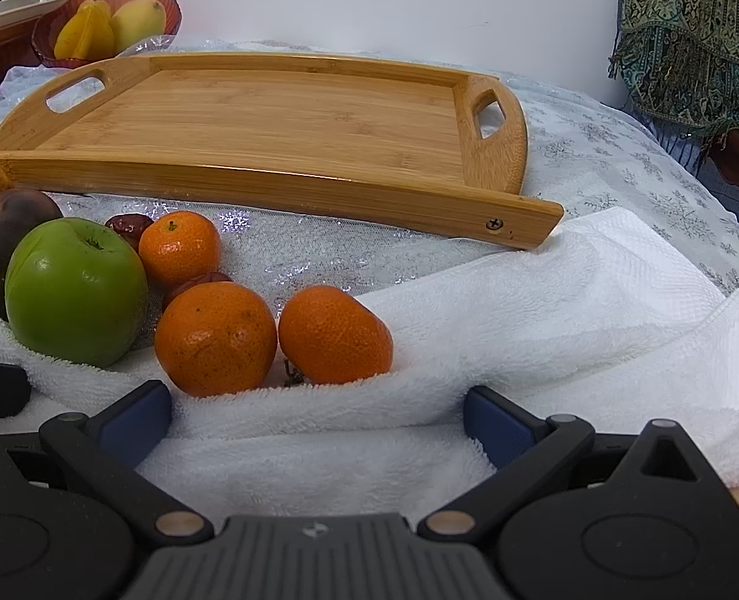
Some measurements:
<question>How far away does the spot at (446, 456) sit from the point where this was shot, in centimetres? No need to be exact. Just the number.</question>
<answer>14</answer>
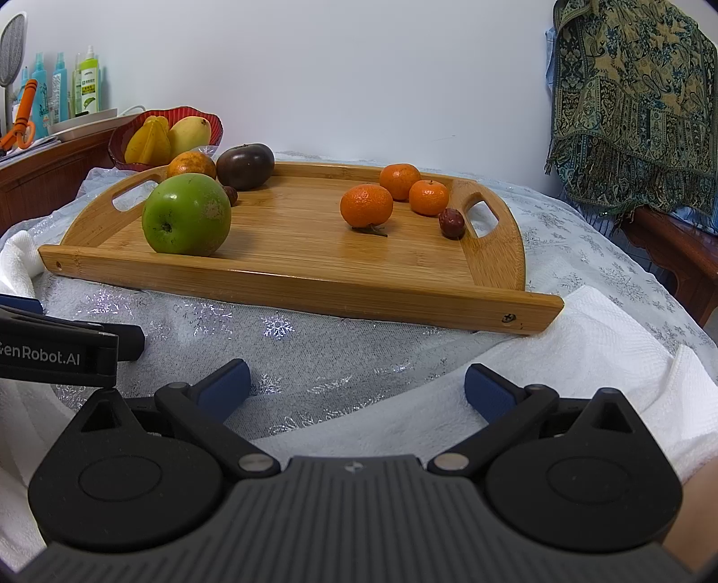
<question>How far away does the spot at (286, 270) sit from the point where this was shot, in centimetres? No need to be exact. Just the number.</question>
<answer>17</answer>
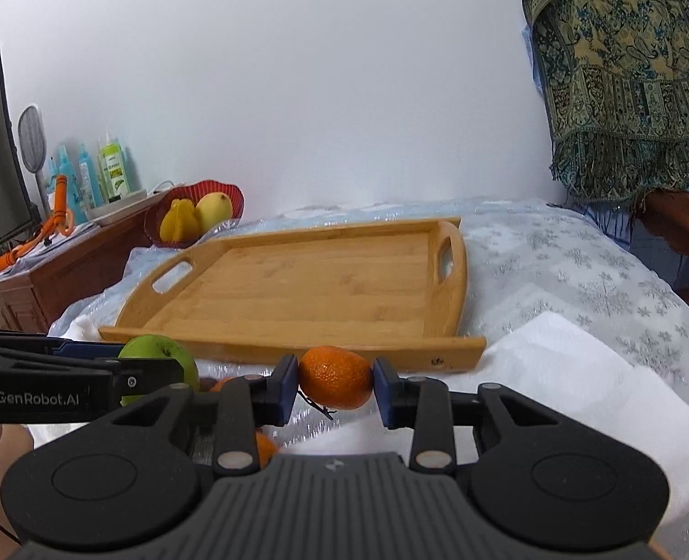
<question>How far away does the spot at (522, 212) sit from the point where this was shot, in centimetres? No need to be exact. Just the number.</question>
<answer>51</answer>
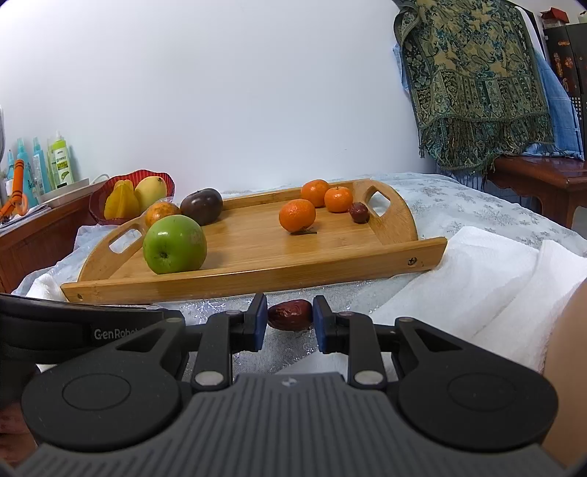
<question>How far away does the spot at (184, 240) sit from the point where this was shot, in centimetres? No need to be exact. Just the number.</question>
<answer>22</answer>
